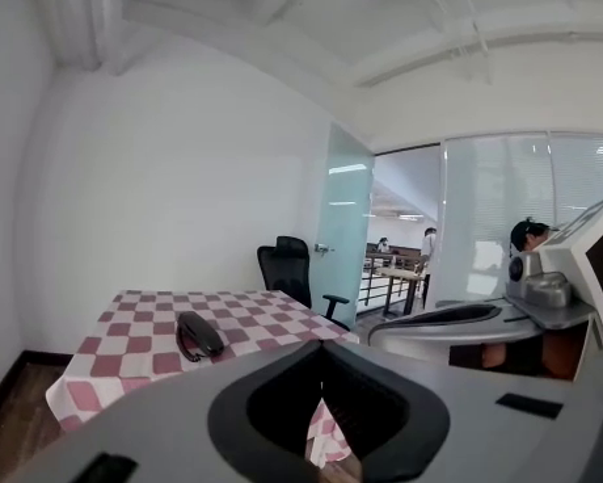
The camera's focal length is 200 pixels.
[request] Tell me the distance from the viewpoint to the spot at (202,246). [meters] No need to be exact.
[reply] About 1.37 meters from the camera.
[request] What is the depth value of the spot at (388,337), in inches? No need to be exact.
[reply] It's about 5 inches away.
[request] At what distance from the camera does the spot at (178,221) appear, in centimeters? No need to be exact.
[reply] 125 centimeters.
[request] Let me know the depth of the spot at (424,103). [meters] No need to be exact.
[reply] It's about 1.86 meters away.
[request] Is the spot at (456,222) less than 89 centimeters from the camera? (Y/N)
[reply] N.
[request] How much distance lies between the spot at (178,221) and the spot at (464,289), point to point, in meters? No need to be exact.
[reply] About 2.50 meters apart.
